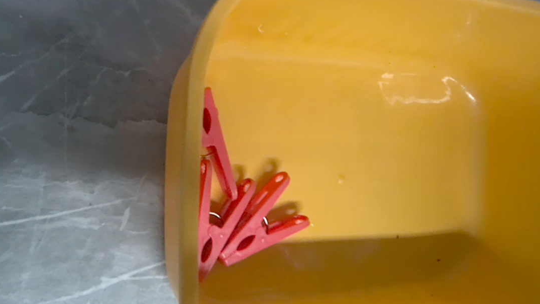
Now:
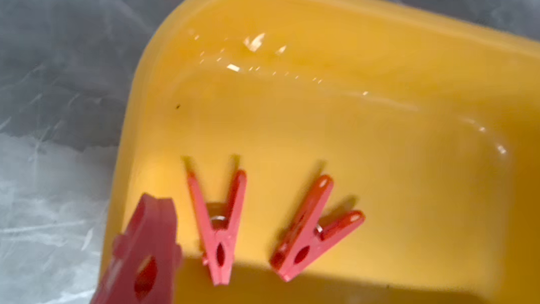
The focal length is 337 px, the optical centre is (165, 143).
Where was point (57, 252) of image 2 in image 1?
[95, 235]
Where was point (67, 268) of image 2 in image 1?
[106, 251]
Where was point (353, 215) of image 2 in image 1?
moved
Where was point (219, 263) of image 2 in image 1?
moved
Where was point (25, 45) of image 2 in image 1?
[47, 16]
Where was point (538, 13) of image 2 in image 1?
out of view
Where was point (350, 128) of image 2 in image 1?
[359, 91]
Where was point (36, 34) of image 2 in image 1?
[59, 5]
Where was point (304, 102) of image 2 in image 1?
[320, 69]
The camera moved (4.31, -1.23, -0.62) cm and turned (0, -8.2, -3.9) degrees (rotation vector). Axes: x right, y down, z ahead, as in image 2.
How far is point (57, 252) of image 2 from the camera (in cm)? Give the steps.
In image 1: (95, 235)
Lens distortion: small, but non-square pixels can throw off triangulation
Depth ~ 17.7 cm
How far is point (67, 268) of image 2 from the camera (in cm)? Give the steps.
In image 1: (106, 251)
Lens distortion: small, but non-square pixels can throw off triangulation
Depth ~ 17.7 cm
